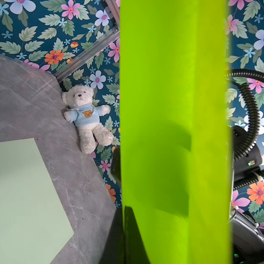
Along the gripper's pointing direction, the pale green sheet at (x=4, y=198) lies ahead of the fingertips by 7.1 inches.
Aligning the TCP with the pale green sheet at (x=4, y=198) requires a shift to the left.
